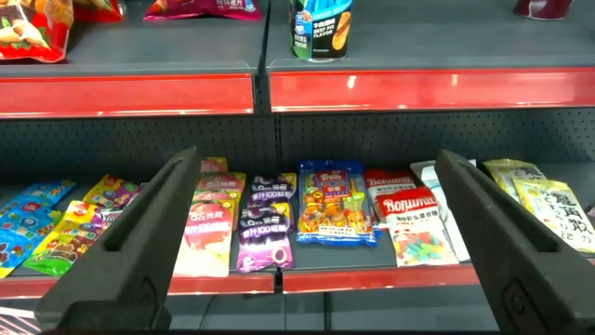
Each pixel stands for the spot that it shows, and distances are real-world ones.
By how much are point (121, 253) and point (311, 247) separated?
559 mm

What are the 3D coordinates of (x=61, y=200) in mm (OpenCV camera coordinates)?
(-575, 62, 726)

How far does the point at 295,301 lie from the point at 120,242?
0.926 metres

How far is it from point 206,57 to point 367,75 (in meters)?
0.172

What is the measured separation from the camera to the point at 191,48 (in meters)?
0.346

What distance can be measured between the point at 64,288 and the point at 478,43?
1.394ft

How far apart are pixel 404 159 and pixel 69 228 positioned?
805 mm

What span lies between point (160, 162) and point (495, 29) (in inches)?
28.24

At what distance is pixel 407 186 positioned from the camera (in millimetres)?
706

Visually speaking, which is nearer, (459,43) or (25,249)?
(459,43)

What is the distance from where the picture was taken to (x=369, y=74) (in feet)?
0.997

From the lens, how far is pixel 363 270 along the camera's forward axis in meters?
0.587

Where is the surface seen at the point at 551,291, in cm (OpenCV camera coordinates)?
(5.6, 2.6, 6.7)

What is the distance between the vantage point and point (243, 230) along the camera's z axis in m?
0.634

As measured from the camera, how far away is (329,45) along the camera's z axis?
0.998 feet

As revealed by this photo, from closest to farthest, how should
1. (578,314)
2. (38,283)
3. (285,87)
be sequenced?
(578,314) → (285,87) → (38,283)

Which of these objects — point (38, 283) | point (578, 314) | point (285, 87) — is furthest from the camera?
point (38, 283)

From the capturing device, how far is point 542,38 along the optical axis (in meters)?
0.361

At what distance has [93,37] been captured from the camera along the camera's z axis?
0.386 meters

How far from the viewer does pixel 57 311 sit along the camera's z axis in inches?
2.38

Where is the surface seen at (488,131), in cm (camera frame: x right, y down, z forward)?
(46.8, -10.7, 74.3)

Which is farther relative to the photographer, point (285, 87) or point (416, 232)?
point (416, 232)

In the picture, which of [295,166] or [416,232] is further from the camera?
[295,166]
